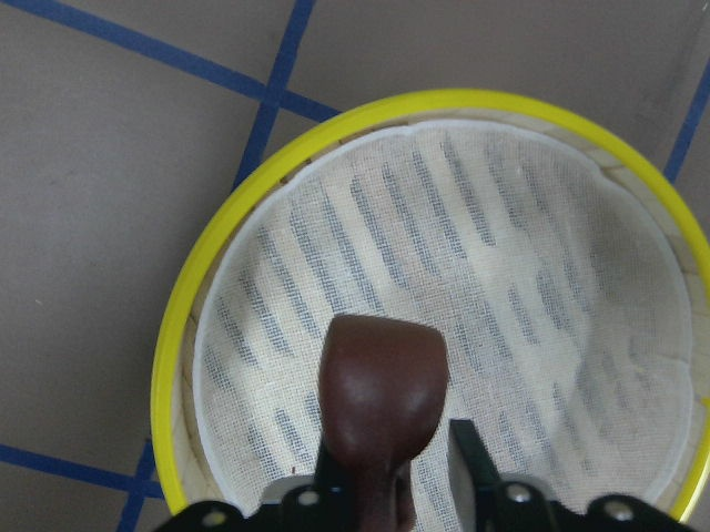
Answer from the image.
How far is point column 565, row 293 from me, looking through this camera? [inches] 9.0 in.
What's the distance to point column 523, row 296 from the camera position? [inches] 8.9 in.
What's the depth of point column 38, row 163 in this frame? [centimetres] 26.6 cm.
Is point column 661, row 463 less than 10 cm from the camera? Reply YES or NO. NO.
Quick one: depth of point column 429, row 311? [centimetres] 22.0 cm.
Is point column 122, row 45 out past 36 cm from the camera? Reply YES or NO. NO.
